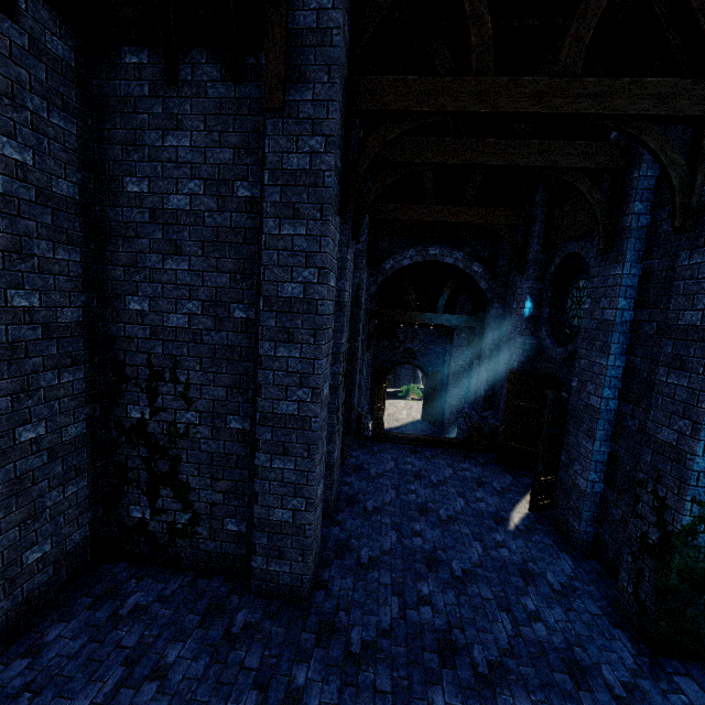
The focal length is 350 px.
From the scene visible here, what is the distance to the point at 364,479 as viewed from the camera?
8.41 meters

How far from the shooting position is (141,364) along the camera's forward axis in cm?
497

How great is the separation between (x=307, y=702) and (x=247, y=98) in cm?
687

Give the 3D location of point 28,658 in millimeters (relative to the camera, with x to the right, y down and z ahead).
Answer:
(-3584, 3377, 3895)

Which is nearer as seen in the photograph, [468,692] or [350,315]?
[468,692]

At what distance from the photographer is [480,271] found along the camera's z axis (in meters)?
12.5

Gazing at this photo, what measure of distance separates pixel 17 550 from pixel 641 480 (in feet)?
26.1

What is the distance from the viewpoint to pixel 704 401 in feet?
13.2

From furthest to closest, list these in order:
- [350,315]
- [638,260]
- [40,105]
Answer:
[350,315], [638,260], [40,105]

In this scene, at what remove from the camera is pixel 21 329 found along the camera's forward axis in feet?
13.0

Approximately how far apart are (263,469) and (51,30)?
18.8ft

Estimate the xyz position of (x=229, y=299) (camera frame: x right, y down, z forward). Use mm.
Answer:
(-1646, -716, 4723)

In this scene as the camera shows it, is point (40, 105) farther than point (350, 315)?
No

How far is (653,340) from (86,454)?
27.5 ft

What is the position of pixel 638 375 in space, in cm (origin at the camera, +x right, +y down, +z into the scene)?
(445, 35, 549)

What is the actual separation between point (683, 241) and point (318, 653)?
6.79 meters

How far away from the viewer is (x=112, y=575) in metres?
5.09

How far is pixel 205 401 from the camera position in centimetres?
495

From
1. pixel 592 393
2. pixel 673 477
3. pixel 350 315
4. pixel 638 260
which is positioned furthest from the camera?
pixel 350 315

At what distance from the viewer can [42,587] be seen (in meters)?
4.47

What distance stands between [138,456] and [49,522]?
1181 millimetres

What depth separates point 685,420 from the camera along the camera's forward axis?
4.23 metres

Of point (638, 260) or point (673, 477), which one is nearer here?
point (673, 477)
